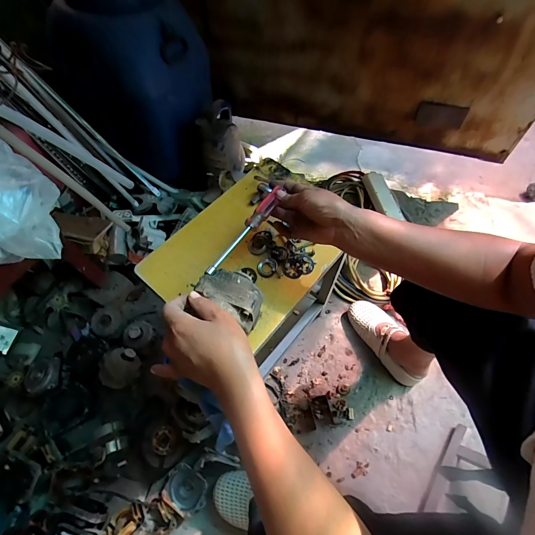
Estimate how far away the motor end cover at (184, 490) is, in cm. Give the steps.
Opposite edges: (169, 474), (204, 504)
Actual size ≈ 10.5 cm
Size in the image = √((204 − 169)² + (504 − 474)²) = 46 px
Focal length ≈ 310 px
Depth = focal length × actual size ÷ size in the image = 310 × 10.5 ÷ 46 = 70.8 cm
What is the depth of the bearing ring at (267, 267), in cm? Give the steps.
Opposite edges: (257, 267), (277, 267)
Actual size ≈ 3.2 cm
Size in the image = 277 − 257 = 20 px
Depth = focal length × actual size ÷ size in the image = 310 × 3.2 ÷ 20 = 49.6 cm
